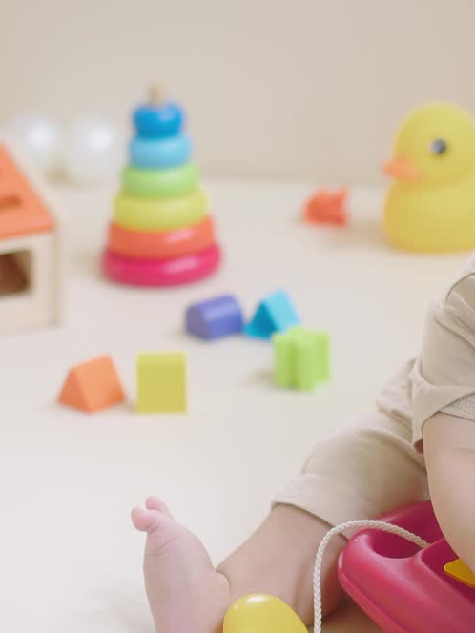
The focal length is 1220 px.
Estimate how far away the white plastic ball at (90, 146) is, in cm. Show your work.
Opposite edges: (93, 115), (93, 186)
Actual span ~ 12.0 cm
Apparent span = 186 - 115 = 71 px
Distance = focal length * actual span / apparent span = 1220 * 12.0 / 71 = 206.2 cm
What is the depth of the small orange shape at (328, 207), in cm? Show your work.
Opposite edges: (301, 213), (348, 212)
Actual span ~ 7.4 cm
Apparent span = sqrt((348 - 301)**2 + (213 - 212)**2) = 47 px
Distance = focal length * actual span / apparent span = 1220 * 7.4 / 47 = 192.1 cm
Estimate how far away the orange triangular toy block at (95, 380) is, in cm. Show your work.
Opposite edges: (57, 399), (120, 377)
Actual span ~ 7.1 cm
Apparent span = sqrt((120 - 57)**2 + (399 - 377)**2) = 67 px
Distance = focal length * actual span / apparent span = 1220 * 7.1 / 67 = 129.3 cm
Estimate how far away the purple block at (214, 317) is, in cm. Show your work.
Opposite edges: (183, 317), (244, 317)
Actual span ~ 7.4 cm
Apparent span = 244 - 183 = 61 px
Distance = focal length * actual span / apparent span = 1220 * 7.4 / 61 = 148.0 cm
